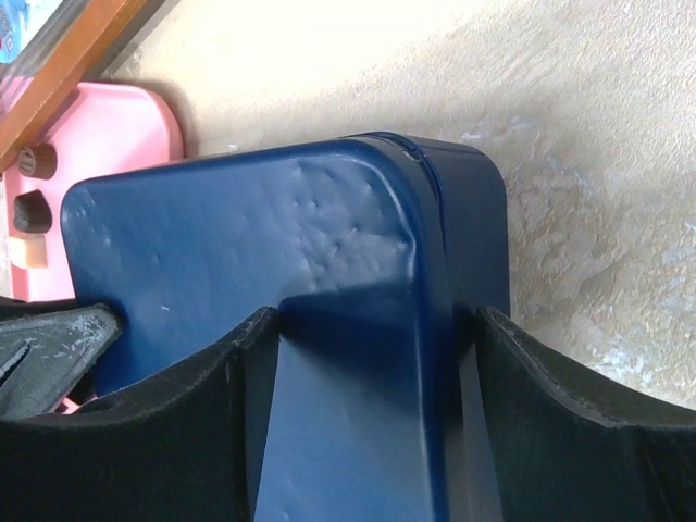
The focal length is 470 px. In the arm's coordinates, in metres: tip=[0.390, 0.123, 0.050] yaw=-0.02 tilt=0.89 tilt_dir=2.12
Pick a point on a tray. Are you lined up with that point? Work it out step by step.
Tray: pixel (104, 135)
Where the gripper would land if lowered vertically: (379, 317)
Offset right in the image ≈ -0.234 m
Offset up in the image ≈ 0.072 m
Image right, in the arm's axes = (cos(yaw), sin(yaw)) = (cos(-0.02), sin(-0.02)) = (1.000, -0.020)
Image up, in the arm's axes = (-sin(yaw), cos(yaw)) = (0.020, 1.000)
Move = offset right * image right + offset up * image up = -0.234 * (1.000, -0.020) + 0.072 * (0.020, 1.000) = (-0.233, 0.077) m
Goal = tip + move = (0.390, 0.123) + (-0.233, 0.077) = (0.157, 0.200) m
Distance to move = sqrt((-0.233)^2 + 0.077^2) = 0.245 m
Lined up (within 0.02 m)? 0.245 >= 0.02, so no
